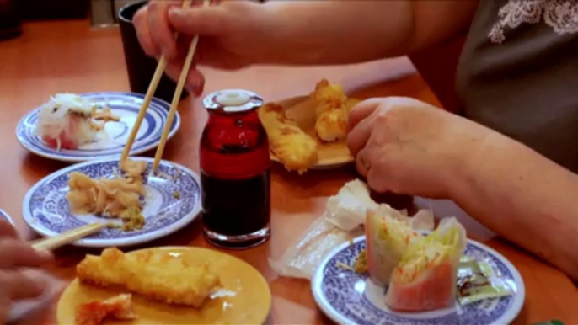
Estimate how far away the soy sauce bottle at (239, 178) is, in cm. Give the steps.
Edge pixels: (235, 89), (234, 248)
Real size ≈ 16.9 cm
Size in the image = √((235 − 234)² + (248 − 89)²) = 159 px
Focal length ≈ 820 px
Distance = focal length × real size / size in the image = 820 × 16.9 / 159 = 87.2 cm
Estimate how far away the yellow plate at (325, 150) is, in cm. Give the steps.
Edge pixels: (272, 102), (359, 102)
Real size ≈ 12.4 cm
Size in the image = 359 − 272 = 87 px
Distance = focal length × real size / size in the image = 820 × 12.4 / 87 = 116.9 cm
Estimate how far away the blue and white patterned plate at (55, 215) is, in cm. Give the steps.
Edge pixels: (21, 206), (201, 196)
Real size ≈ 20.9 cm
Size in the image = √((201 − 21)² + (206 − 196)²) = 180 px
Distance = focal length × real size / size in the image = 820 × 20.9 / 180 = 95.2 cm
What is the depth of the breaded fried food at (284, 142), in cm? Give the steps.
Edge pixels: (259, 108), (313, 164)
Real size ≈ 10.1 cm
Size in the image = √((313 − 259)² + (164 − 108)²) = 78 px
Distance = focal length × real size / size in the image = 820 × 10.1 / 78 = 106.2 cm
